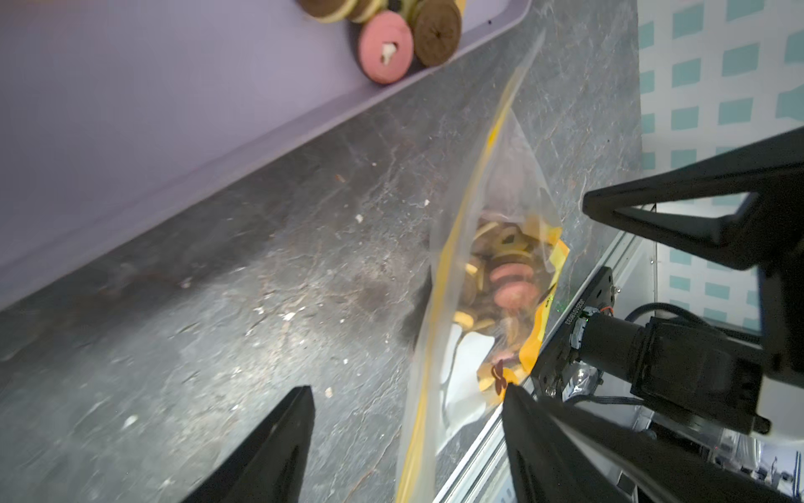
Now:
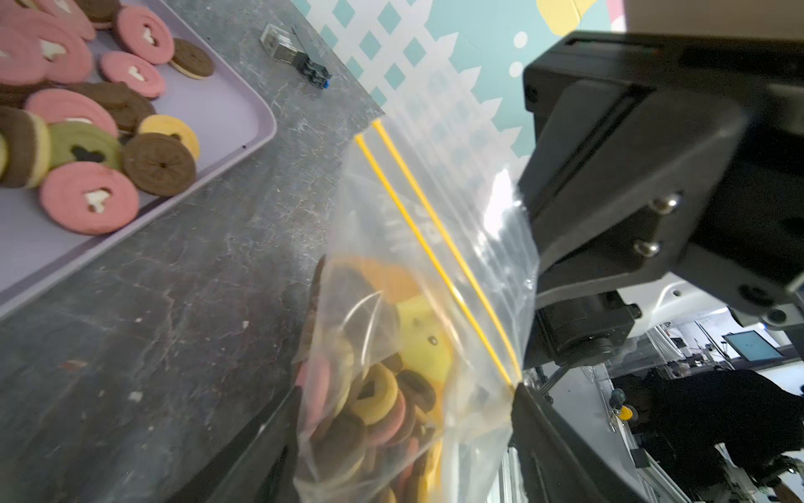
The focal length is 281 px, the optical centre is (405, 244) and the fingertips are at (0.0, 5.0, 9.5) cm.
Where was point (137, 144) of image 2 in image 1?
[432, 7]
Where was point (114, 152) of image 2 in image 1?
[410, 7]
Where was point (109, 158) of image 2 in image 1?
[404, 11]
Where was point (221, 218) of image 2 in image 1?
[444, 97]
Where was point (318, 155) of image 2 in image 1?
[543, 55]
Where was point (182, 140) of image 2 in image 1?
[460, 12]
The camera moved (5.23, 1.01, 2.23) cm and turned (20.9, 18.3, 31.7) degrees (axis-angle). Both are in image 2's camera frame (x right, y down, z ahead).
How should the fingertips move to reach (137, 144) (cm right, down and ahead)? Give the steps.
Match in image 1: (432, 7)
Lens distortion: small
With the camera's turn undone = (432, 7) rotated by (-20.9, -18.3, -31.7) degrees = (259, 172)
Shift in x = 259 - 137 = 122 px
Pixels from centre = 259 - 405 = -146 px
Depth = (focal length * move right - pixels from centre * move ahead) / shift = (281 * 5.23 - (-146) * 2.23) / 122 = (1469.63 - (-325.58)) / 122 = 1795.21 / 122 = 14.7 cm
Right of the camera ≈ -14.0 cm
Down from the camera ≈ -4.9 cm
Offset = (right, down, depth) - fingertips = (-14.0, -4.9, 14.7) - (0.0, 5.0, 9.5) = (-14.0, -9.9, 5.2) cm
Between the fingers? no
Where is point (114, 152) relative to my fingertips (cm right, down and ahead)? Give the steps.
Match in image 1: (410, 7)
Lens distortion: small
With the camera's turn undone = (410, 7) rotated by (-20.9, -18.3, -31.7) degrees = (239, 179)
Shift in x = 239 - 114 = 125 px
Pixels from centre = 239 - 405 = -166 px
Depth = (focal length * move right - pixels from centre * move ahead) / shift = (281 * 5.23 - (-166) * 2.23) / 125 = (1469.63 - (-370.18)) / 125 = 1839.81 / 125 = 14.7 cm
Right of the camera ≈ -15.3 cm
Down from the camera ≈ -4.5 cm
Offset = (right, down, depth) - fingertips = (-15.3, -4.5, 14.7) - (0.0, 5.0, 9.5) = (-15.3, -9.5, 5.2) cm
Between the fingers? no
